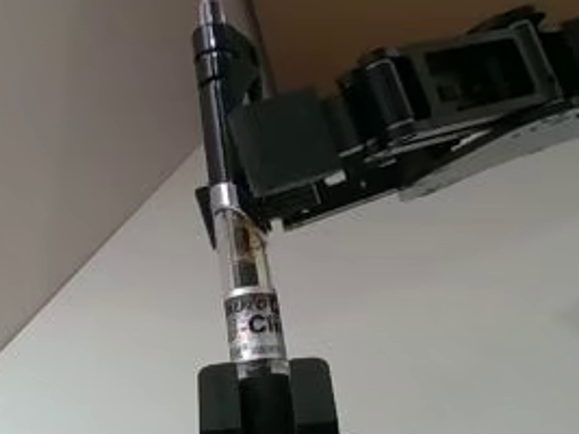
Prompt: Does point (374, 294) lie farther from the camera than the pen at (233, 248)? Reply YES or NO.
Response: YES.

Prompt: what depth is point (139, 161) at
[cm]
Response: 77.0 centimetres.

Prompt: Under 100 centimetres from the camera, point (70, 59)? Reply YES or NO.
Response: YES.

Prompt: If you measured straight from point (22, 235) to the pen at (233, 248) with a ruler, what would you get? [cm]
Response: 49.1 centimetres.

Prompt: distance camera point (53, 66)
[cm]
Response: 66.4 centimetres.

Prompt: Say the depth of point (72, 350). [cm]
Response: 58.6 centimetres.

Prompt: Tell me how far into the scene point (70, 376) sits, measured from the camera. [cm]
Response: 55.8 centimetres.

